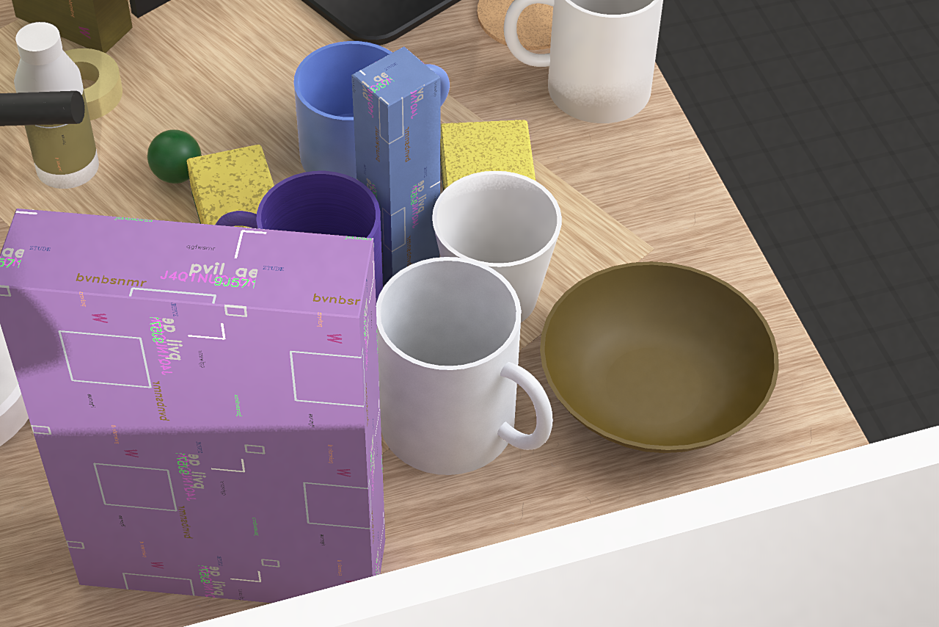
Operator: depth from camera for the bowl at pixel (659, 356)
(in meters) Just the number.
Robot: 1.21
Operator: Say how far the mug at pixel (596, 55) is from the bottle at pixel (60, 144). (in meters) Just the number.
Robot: 0.40
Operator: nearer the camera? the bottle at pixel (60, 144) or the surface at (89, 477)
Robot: surface at (89, 477)
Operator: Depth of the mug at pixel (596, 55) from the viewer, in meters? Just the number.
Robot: 1.30
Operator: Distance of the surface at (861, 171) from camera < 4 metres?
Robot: Yes
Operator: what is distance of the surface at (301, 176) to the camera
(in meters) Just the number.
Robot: 1.18
